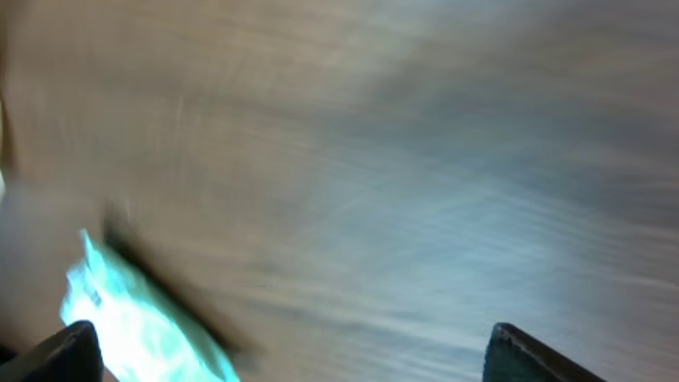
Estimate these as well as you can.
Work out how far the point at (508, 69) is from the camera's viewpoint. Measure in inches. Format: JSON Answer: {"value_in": 6.6}
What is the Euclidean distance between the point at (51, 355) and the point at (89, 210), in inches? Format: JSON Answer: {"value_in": 9.4}
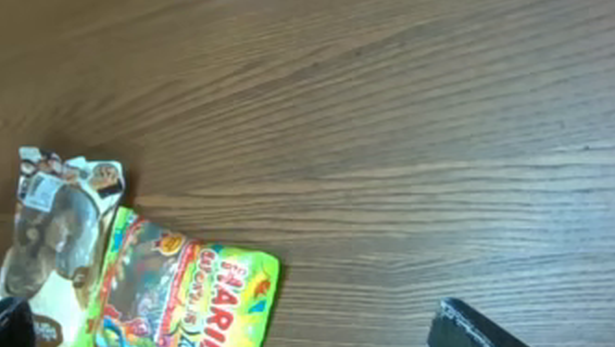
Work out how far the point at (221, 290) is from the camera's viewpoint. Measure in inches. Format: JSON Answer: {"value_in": 20.3}
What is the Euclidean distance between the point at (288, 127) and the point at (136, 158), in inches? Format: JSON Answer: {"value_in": 6.9}
